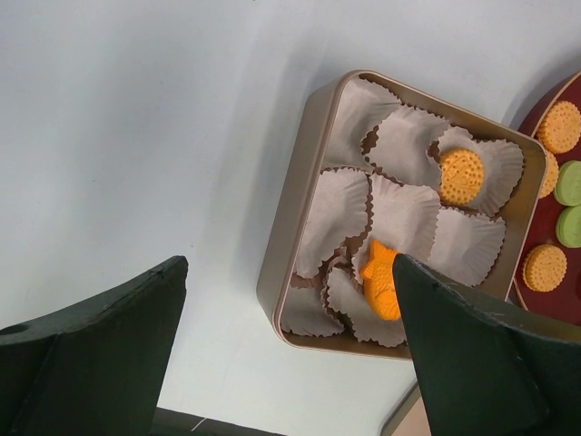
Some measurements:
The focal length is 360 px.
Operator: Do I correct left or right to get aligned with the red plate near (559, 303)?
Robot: right
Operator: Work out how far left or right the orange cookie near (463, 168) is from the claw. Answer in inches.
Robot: 5.7 right
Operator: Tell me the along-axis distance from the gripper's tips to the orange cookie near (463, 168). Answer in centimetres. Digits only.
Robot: 14.1
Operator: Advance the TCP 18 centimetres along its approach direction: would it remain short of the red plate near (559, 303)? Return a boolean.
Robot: False
